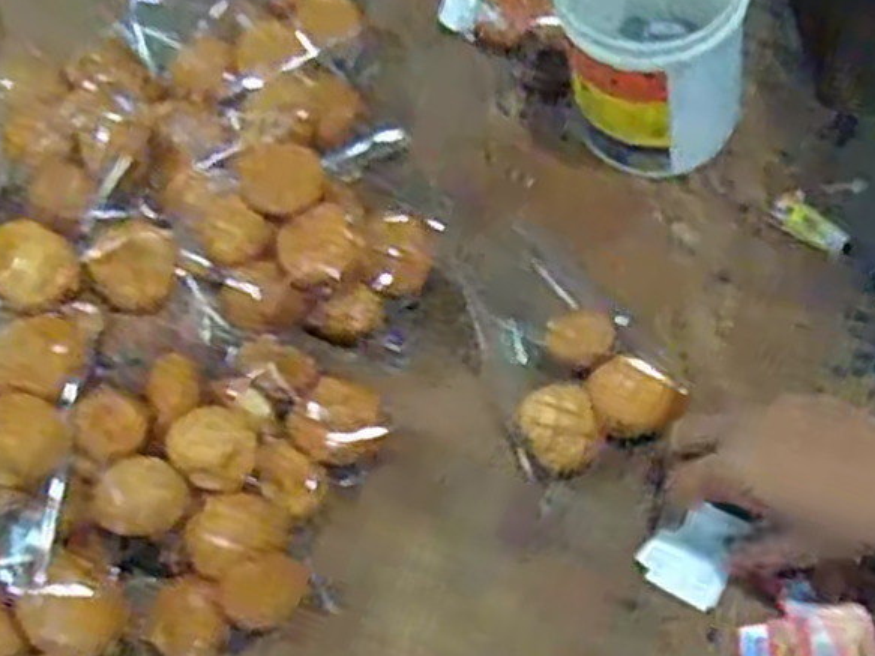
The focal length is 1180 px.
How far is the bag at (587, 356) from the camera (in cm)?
70.8
